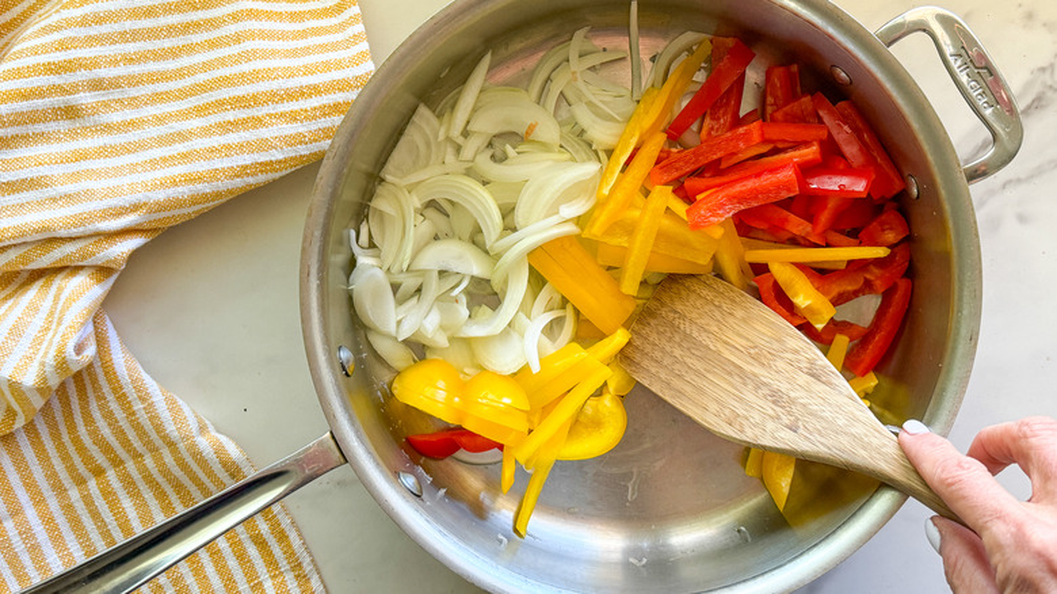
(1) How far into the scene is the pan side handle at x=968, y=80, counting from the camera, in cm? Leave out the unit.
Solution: 41.1
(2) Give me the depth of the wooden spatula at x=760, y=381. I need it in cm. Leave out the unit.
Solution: 44.7
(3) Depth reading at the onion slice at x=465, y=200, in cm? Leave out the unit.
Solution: 46.4
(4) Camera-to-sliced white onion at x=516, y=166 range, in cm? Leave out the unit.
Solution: 46.7
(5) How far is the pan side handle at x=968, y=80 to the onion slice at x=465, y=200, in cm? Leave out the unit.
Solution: 22.8
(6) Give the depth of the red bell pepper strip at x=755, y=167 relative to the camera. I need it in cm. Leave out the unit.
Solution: 44.6
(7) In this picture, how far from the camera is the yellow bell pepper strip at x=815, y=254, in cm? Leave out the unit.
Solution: 44.8
